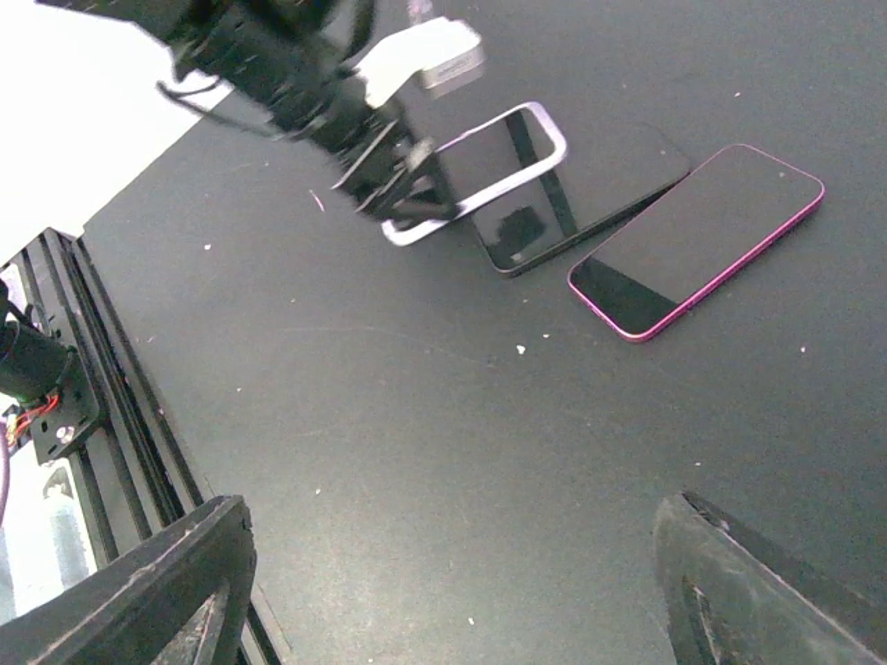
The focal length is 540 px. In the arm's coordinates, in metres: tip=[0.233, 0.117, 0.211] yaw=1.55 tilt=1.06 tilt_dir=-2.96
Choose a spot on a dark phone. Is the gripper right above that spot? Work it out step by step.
Dark phone: at (620, 166)
Going straight down, the gripper lands at: (601, 621)
Error right in the image ≈ 0.058 m
Error up in the image ≈ 0.283 m
Image right, in the arm's axes = (cos(yaw), sin(yaw)) = (cos(1.55), sin(1.55)) = (0.021, 1.000)
Image up, in the arm's axes = (-sin(yaw), cos(yaw)) = (-1.000, 0.021)
Move = error right · image right + error up · image up = 0.058 · (0.021, 1.000) + 0.283 · (-1.000, 0.021) = (-0.282, 0.064) m
Target = tip + move = (0.233, 0.117) + (-0.282, 0.064) = (-0.049, 0.181) m
Distance to move = √((-0.282)² + 0.064²) = 0.289 m
Lined up (within 0.02 m)? 0.289 ≥ 0.02, so no
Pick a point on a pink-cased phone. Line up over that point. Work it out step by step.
Pink-cased phone: at (635, 335)
Going straight down, the gripper lands at: (601, 621)
Error right in the image ≈ 0.043 m
Error up in the image ≈ 0.148 m
Image right, in the arm's axes = (cos(yaw), sin(yaw)) = (cos(1.55), sin(1.55)) = (0.021, 1.000)
Image up, in the arm's axes = (-sin(yaw), cos(yaw)) = (-1.000, 0.021)
Move = error right · image right + error up · image up = 0.043 · (0.021, 1.000) + 0.148 · (-1.000, 0.021) = (-0.147, 0.046) m
Target = tip + move = (0.233, 0.117) + (-0.147, 0.046) = (0.086, 0.163) m
Distance to move = √((-0.147)² + 0.046²) = 0.154 m
Lined up to begin with (within 0.02 m)? 0.154 ≥ 0.02, so no
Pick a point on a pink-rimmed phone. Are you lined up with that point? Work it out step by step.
Pink-rimmed phone: at (679, 250)
Going straight down, the gripper lands at: (601, 621)
Error right in the image ≈ 0.079 m
Error up in the image ≈ 0.201 m
Image right, in the arm's axes = (cos(yaw), sin(yaw)) = (cos(1.55), sin(1.55)) = (0.021, 1.000)
Image up, in the arm's axes = (-sin(yaw), cos(yaw)) = (-1.000, 0.021)
Move = error right · image right + error up · image up = 0.079 · (0.021, 1.000) + 0.201 · (-1.000, 0.021) = (-0.199, 0.083) m
Target = tip + move = (0.233, 0.117) + (-0.199, 0.083) = (0.034, 0.200) m
Distance to move = √((-0.199)² + 0.083²) = 0.216 m
Lined up (within 0.02 m)? 0.216 ≥ 0.02, so no
